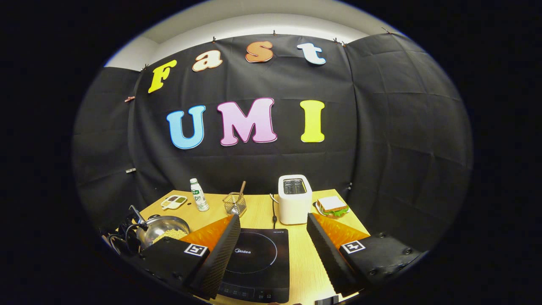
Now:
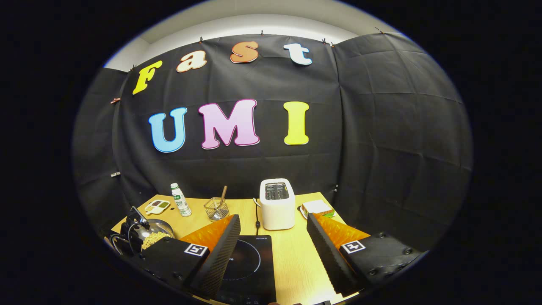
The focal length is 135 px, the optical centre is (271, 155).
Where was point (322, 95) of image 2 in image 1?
[336, 94]
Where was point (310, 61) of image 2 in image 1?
[323, 60]
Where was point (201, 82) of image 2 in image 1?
[218, 81]
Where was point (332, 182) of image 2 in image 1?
[346, 180]
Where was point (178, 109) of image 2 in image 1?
[196, 107]
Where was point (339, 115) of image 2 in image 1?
[354, 114]
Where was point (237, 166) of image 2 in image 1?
[255, 163]
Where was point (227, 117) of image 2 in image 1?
[245, 115]
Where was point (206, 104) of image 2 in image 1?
[224, 102]
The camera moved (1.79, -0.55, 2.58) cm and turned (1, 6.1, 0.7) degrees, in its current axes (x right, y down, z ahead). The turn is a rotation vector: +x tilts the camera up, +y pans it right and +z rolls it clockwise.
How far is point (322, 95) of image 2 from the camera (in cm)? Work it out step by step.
In image 1: (336, 94)
Lens distortion: too large to triangulate
Estimated depth ≈ 79.5 cm
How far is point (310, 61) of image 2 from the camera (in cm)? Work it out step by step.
In image 1: (323, 60)
Lens distortion: too large to triangulate
Estimated depth ≈ 75.8 cm
